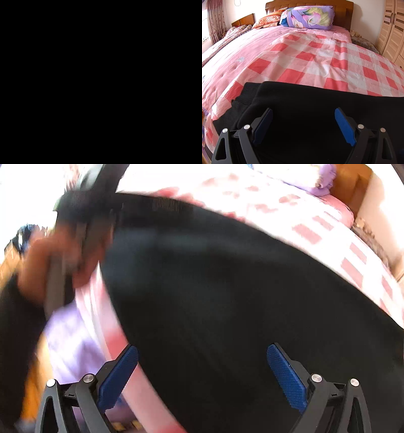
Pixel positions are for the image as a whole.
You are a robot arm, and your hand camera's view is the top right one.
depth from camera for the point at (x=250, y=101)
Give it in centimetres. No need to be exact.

13 cm

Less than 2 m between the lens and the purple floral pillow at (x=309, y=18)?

yes

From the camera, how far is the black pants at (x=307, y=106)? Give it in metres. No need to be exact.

0.13 m

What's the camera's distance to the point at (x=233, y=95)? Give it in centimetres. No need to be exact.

16 cm

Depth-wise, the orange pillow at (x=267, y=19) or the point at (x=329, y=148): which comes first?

the point at (x=329, y=148)

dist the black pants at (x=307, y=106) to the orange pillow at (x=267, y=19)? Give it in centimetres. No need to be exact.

149 cm

